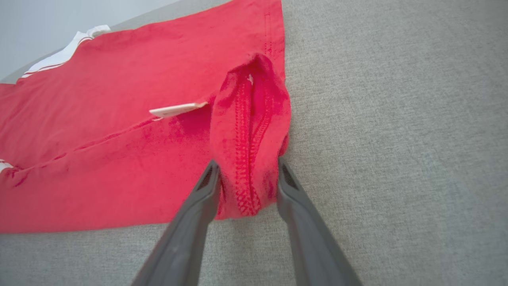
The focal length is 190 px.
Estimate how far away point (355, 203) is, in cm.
11.4
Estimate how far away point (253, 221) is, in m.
0.125
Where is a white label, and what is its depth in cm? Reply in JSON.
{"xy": [177, 110], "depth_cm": 14.4}
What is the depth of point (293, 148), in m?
0.134
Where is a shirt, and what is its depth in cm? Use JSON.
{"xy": [118, 99], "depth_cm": 19.8}
